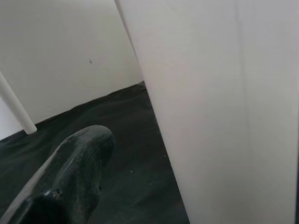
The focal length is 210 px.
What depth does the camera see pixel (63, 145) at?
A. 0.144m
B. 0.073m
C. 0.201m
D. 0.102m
B.
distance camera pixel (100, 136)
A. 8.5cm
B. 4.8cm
A.
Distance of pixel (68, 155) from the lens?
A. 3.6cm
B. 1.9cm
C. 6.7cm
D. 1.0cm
C.
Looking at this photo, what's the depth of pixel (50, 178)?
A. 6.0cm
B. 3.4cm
A.
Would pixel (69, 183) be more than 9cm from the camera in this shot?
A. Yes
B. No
B.
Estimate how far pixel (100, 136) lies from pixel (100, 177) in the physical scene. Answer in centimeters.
1.6cm.
